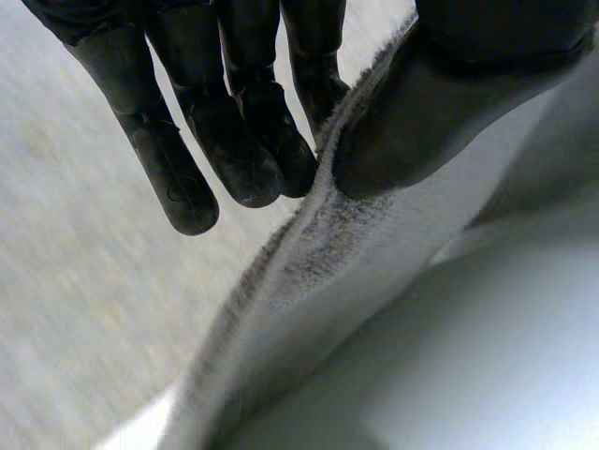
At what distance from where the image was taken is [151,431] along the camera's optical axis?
0.473 metres

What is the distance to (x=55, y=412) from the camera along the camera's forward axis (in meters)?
0.503

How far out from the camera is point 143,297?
1.797ft

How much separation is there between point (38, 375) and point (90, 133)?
343 millimetres

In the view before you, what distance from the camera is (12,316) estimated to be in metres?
0.487

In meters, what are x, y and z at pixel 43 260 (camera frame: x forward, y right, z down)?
(0.502, -0.354, 0.044)

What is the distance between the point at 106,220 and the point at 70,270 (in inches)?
3.28

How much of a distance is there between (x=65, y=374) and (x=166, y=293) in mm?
169

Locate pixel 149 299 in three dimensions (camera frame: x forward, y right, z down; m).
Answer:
(0.550, -0.227, 0.107)

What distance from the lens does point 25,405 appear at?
0.490m

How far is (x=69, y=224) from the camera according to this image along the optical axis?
0.514 meters

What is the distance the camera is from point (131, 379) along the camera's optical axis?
539mm

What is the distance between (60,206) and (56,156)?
7.1cm

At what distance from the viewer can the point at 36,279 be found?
49.8 centimetres

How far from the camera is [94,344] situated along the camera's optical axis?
1.714ft

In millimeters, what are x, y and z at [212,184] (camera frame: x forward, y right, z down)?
(589, -140, -70)

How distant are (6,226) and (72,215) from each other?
0.079 m

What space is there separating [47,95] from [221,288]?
37.1 centimetres
